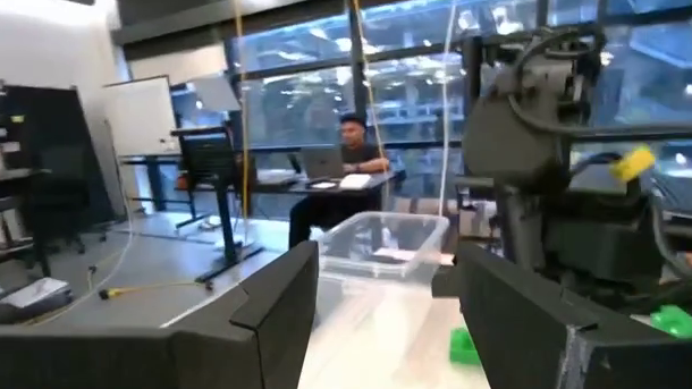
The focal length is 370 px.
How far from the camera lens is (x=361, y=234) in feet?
2.379

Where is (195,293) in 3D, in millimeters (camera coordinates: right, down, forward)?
(-1119, 734, 2714)

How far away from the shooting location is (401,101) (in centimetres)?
357.5

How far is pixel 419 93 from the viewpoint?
3.511m

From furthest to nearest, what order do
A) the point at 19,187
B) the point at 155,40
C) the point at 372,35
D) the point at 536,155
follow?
the point at 155,40
the point at 372,35
the point at 19,187
the point at 536,155

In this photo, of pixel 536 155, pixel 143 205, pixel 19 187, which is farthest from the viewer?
pixel 143 205

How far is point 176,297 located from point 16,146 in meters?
1.510

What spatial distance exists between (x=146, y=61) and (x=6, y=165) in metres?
2.329

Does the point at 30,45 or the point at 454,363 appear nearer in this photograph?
the point at 454,363

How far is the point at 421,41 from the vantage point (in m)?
3.390

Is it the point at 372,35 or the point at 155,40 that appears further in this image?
the point at 155,40

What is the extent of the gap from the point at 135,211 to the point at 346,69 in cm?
341.9

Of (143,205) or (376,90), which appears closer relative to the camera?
(376,90)

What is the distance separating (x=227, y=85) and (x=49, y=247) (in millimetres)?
2469

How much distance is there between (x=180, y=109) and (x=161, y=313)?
2.439 metres

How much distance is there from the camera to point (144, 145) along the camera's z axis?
4.252 m

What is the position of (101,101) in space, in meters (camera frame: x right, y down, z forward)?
(-2.968, -1.129, 4.406)

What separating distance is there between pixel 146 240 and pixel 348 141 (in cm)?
262.9

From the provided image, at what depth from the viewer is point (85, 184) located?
3.708 meters

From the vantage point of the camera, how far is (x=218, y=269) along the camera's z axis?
10.191 ft

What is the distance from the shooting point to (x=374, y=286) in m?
0.438

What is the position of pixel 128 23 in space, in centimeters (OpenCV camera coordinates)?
(-256.4, -202.1, 428.4)

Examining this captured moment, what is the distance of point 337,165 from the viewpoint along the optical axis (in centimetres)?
268.5
